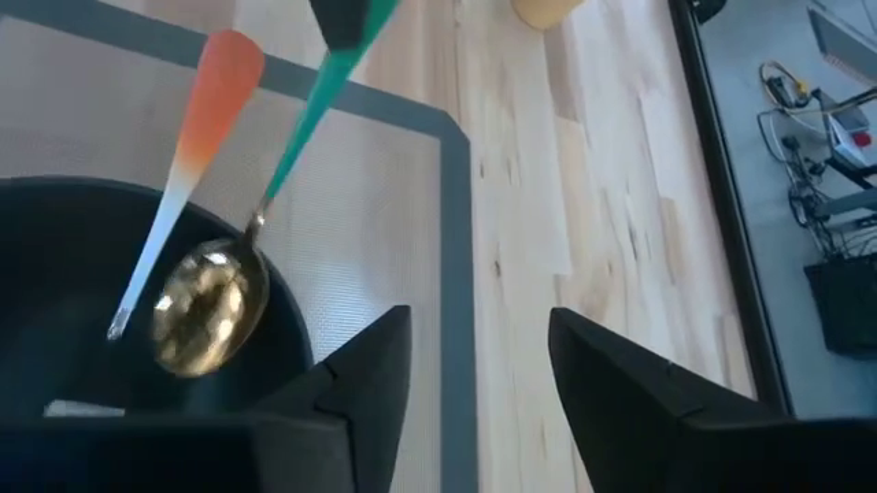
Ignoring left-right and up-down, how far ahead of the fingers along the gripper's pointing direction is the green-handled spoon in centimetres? 4.9
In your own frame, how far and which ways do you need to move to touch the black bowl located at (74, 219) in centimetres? left: 14.6, up: 0.8, forward: 6.0
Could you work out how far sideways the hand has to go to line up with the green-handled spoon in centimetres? left: 9.4
